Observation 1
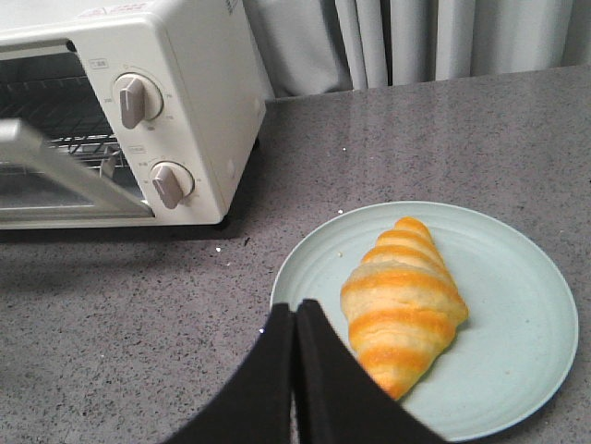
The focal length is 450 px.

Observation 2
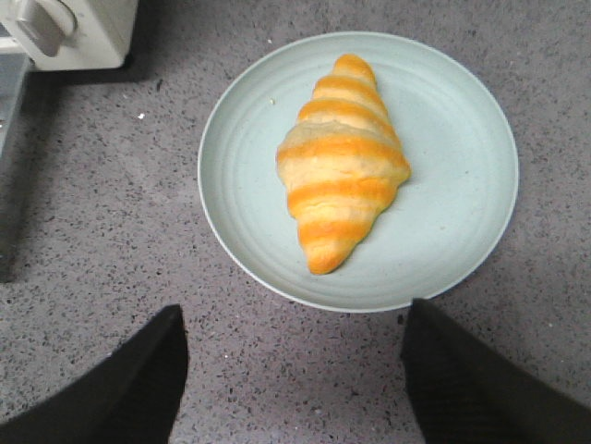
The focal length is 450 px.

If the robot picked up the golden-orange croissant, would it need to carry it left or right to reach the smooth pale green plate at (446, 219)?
right

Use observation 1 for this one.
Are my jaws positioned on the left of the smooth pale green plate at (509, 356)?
yes

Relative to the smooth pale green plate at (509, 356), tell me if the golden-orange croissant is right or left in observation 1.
left

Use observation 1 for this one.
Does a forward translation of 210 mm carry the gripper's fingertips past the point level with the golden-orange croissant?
yes

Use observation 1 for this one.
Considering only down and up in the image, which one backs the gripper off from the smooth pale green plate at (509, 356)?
up

